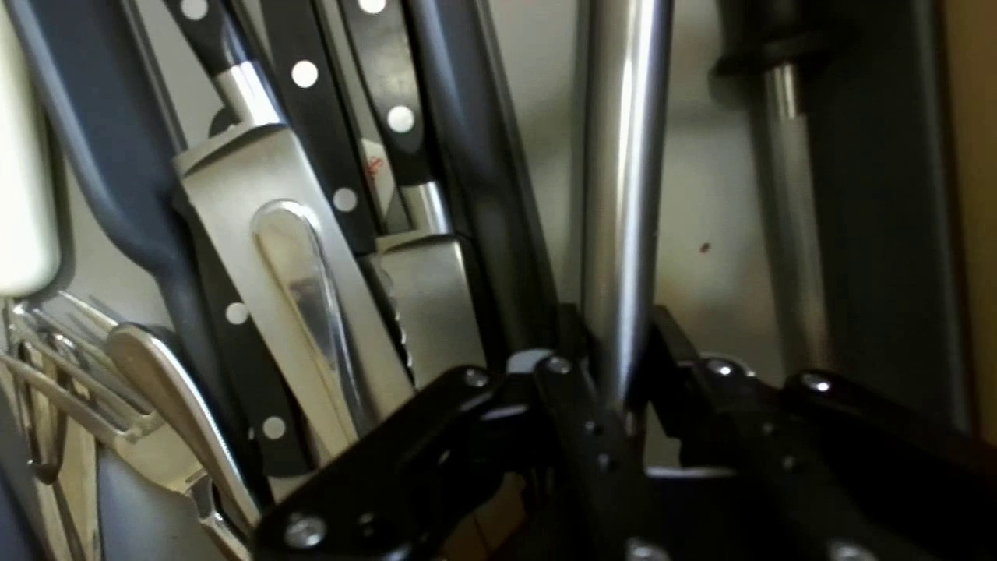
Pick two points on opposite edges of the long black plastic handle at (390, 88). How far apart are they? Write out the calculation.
True size ≈ 1.6 cm
Opposite edges: (367, 95), (418, 82)
Size in pixels = √((418 − 367)² + (95 − 82)²) = 53 px
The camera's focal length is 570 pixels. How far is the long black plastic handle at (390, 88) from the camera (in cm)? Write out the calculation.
Depth = focal length × true size ÷ size in pixels = 570 × 1.6 ÷ 53 = 17.2 cm
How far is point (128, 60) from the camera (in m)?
0.179
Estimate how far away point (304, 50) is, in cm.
17.0
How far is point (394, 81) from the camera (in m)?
0.165
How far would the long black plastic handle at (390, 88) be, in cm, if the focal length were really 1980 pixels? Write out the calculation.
Depth = focal length × true size ÷ size in pixels = 1980 × 1.6 ÷ 53 = 59.8 cm
